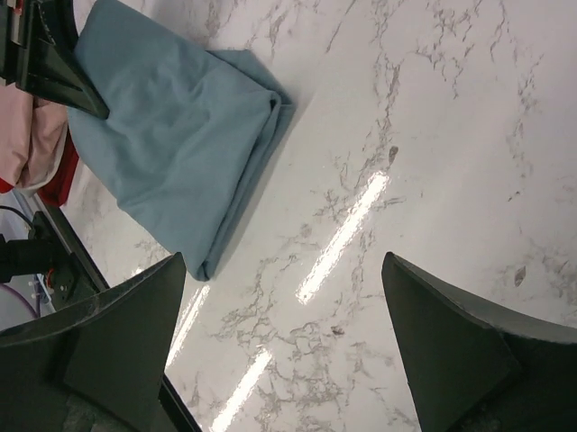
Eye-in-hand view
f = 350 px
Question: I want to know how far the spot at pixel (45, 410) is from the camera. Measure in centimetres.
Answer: approx. 6.6 cm

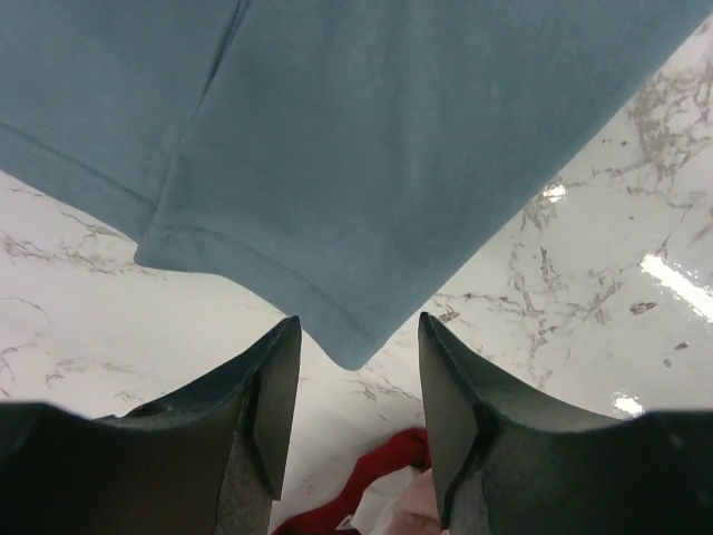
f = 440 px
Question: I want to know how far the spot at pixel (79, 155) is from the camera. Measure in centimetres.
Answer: approx. 17.7 cm

